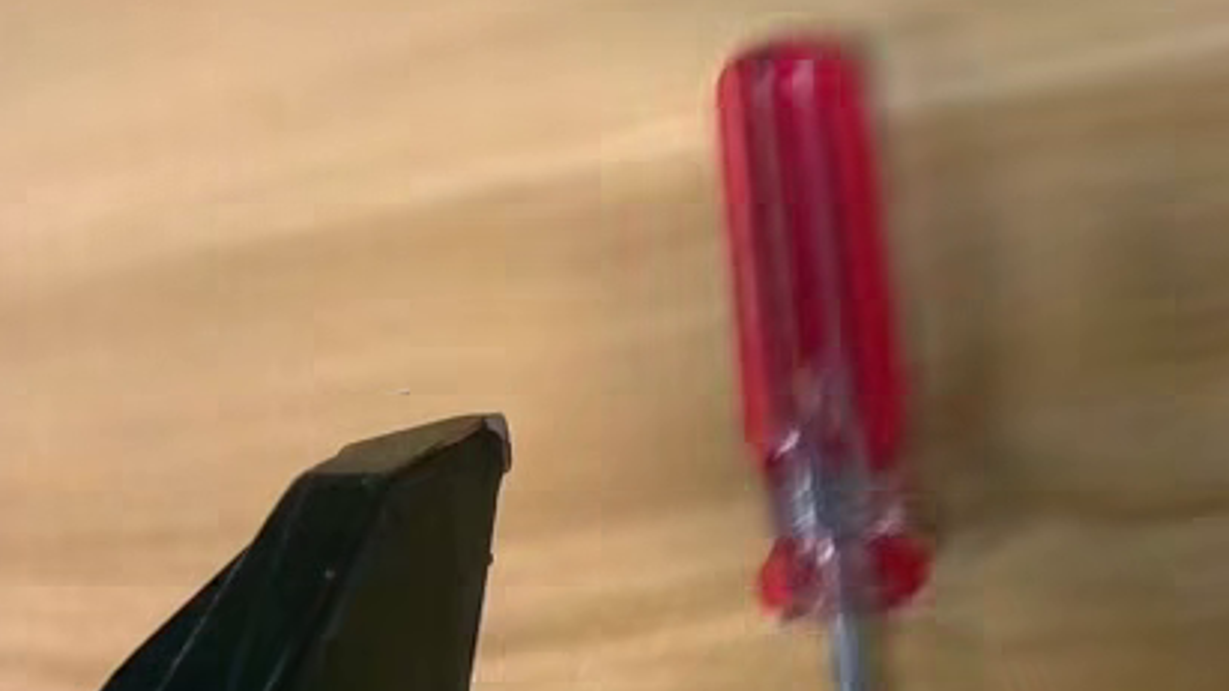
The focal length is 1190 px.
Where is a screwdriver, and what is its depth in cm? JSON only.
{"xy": [823, 375], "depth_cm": 15.7}
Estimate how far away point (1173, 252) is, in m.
0.170
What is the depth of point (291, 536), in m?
0.073
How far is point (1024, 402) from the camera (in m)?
0.166
